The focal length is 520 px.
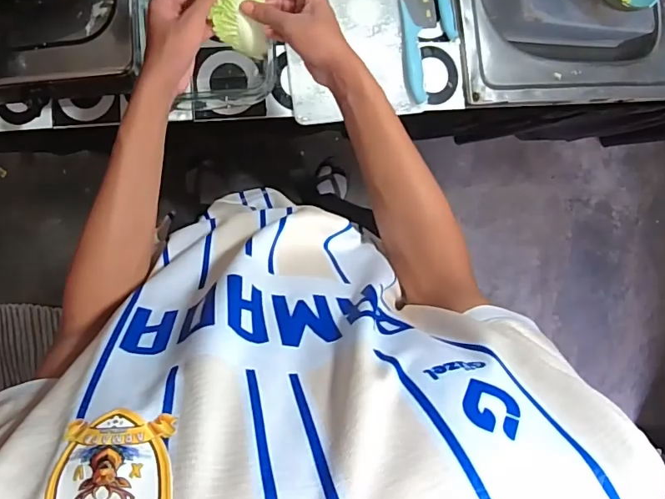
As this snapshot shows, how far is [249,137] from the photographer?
1.450 m

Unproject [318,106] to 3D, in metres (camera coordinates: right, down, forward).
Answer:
(-0.018, -0.195, 0.690)

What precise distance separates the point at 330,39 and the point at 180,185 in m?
1.070

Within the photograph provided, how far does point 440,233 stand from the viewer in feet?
1.627

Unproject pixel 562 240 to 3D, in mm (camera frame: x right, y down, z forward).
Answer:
(877, 8, 1826)

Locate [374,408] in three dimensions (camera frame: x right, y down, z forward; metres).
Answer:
(0.024, 0.084, 0.263)

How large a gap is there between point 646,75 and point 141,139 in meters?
0.924

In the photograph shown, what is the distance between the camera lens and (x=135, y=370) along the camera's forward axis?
11.49 inches

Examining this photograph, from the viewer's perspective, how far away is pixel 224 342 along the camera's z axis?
308 millimetres

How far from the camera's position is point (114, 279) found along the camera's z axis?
42.7 cm

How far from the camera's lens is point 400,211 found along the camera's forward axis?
501 mm

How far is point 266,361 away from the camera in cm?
31.2

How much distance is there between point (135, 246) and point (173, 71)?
0.176m

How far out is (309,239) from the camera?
1.551ft

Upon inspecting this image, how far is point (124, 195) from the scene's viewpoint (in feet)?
1.449

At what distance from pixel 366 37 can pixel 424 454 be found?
23.78 inches
